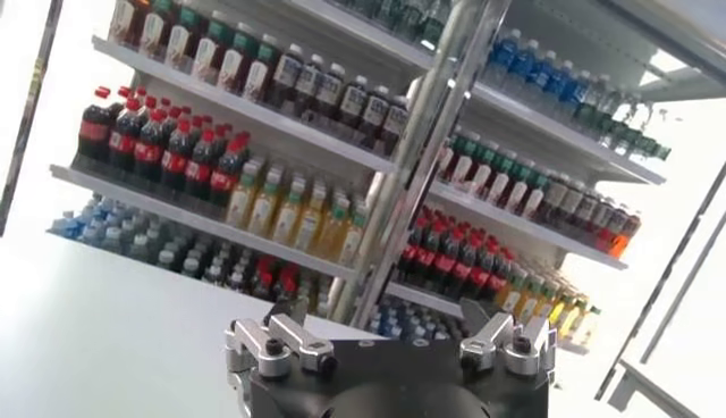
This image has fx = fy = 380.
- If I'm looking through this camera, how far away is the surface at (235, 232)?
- 1.091m
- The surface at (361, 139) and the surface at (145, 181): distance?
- 0.636m
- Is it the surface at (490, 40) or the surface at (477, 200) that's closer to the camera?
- The surface at (490, 40)
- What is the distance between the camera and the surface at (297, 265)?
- 1.335m
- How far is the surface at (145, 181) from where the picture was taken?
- 1.054m
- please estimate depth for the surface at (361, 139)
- 1.166m
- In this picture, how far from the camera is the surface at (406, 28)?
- 1.134m
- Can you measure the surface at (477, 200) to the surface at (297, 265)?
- 0.655m
